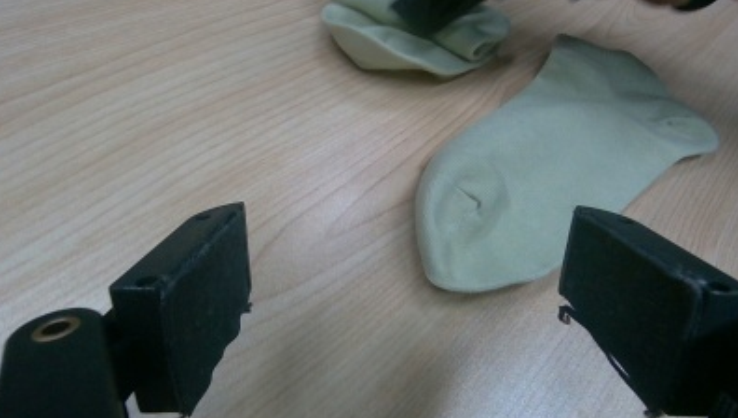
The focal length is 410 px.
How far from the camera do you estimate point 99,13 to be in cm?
19.0

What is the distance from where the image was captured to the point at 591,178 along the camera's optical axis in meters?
0.179

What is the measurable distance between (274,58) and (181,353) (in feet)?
0.519

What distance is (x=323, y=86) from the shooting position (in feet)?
0.611

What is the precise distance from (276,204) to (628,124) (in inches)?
6.94

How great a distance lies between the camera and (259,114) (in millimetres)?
169

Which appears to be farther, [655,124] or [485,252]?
[655,124]

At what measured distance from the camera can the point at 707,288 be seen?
2.43 inches

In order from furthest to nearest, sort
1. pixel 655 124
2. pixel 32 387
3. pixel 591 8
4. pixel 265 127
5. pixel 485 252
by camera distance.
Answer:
pixel 591 8
pixel 655 124
pixel 265 127
pixel 485 252
pixel 32 387

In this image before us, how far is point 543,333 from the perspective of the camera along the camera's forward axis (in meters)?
0.133

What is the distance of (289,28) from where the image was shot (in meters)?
0.207

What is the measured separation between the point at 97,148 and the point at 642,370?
0.570 ft

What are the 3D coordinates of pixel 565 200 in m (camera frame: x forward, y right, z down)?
(0.168, 0.082, -0.003)

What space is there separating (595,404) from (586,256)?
0.210 ft

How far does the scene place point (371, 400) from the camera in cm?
11.3

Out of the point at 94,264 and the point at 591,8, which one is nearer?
the point at 94,264

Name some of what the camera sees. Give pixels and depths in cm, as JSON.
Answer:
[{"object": "flat sock", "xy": [552, 167], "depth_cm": 18.0}]

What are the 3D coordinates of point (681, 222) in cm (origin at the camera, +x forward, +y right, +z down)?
(17.4, 13.6, 0.6)
